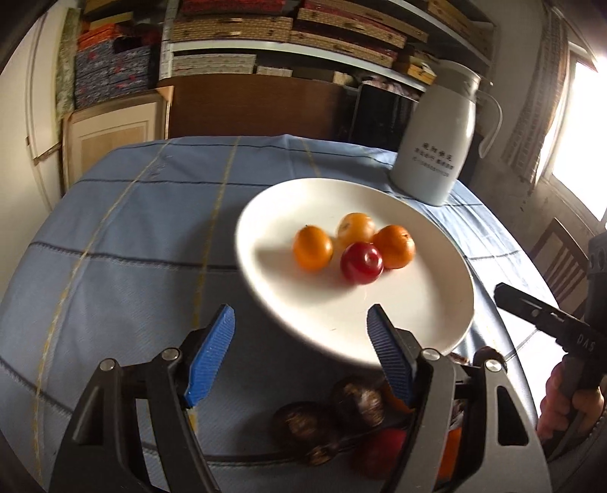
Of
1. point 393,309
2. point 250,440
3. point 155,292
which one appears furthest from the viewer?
point 393,309

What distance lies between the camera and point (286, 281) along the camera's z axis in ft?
0.67

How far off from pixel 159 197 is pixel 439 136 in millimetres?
467

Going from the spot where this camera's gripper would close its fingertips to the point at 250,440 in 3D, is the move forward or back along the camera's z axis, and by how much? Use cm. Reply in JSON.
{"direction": "back", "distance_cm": 2.0}

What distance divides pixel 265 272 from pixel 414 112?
1.359 ft

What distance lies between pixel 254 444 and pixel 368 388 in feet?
0.27

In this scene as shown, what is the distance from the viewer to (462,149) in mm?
333

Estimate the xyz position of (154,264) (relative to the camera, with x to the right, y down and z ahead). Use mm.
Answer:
(-143, 15, 196)

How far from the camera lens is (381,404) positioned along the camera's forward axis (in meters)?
0.12

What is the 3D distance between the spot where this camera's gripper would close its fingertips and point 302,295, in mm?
64

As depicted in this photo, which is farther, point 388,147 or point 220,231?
point 388,147

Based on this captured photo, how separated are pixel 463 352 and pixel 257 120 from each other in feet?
3.65

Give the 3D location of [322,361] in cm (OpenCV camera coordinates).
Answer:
(1.7, 8.5, 16.2)

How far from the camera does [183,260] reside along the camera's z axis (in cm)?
20.8

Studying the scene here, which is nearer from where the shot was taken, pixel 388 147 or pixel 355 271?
pixel 355 271

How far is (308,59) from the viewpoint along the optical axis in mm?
878

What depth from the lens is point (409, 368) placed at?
0.220ft

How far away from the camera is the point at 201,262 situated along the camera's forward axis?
21.0 centimetres

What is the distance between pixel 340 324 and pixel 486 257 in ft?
1.09

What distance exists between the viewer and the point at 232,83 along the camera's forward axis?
82.2cm

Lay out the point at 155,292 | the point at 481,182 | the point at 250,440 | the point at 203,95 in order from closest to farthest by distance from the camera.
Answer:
the point at 250,440 < the point at 155,292 < the point at 203,95 < the point at 481,182

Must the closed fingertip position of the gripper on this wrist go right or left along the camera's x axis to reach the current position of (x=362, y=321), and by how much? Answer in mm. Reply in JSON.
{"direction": "right", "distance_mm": 52}

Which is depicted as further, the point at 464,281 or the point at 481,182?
the point at 481,182

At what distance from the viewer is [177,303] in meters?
0.17

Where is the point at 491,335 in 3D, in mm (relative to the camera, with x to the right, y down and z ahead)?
(230, 103, 195)

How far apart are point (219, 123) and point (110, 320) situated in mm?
1031

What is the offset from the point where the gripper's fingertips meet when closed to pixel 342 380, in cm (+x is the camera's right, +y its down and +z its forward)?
(2.8, 5.0, 0.2)
